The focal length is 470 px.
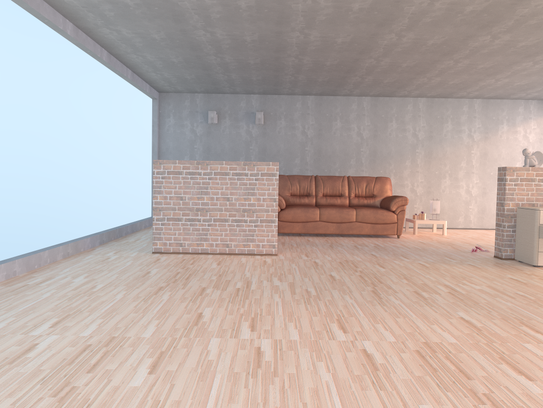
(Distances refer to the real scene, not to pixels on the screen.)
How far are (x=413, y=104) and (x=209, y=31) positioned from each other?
502 cm

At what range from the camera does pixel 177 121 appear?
888 centimetres

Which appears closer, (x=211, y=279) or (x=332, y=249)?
(x=211, y=279)

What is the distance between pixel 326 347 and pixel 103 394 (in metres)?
1.10

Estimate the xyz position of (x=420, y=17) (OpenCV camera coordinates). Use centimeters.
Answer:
(146, -183, 460)

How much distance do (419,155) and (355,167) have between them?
1227 mm

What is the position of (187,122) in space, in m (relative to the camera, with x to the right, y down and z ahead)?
(-1.58, -1.54, 8.89)

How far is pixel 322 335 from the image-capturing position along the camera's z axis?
258 cm

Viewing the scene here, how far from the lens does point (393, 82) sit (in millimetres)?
7547

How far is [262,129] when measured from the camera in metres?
8.90

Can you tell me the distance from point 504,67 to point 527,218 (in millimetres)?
2534

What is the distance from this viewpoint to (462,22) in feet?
15.5

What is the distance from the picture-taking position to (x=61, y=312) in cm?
292

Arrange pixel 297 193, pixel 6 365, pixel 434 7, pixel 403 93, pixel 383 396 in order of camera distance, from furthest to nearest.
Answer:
pixel 403 93, pixel 297 193, pixel 434 7, pixel 6 365, pixel 383 396

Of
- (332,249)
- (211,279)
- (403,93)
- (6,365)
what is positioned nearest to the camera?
(6,365)

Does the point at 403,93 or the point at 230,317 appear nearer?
the point at 230,317

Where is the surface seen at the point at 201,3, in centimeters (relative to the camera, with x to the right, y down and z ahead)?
(-65, -185, 435)

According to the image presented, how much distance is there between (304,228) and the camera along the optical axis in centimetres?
723

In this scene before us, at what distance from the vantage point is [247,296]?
11.2 ft

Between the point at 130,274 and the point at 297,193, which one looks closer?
the point at 130,274

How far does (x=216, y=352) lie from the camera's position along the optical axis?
7.53 feet

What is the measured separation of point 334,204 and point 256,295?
14.9 feet

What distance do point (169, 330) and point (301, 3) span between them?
3162 millimetres
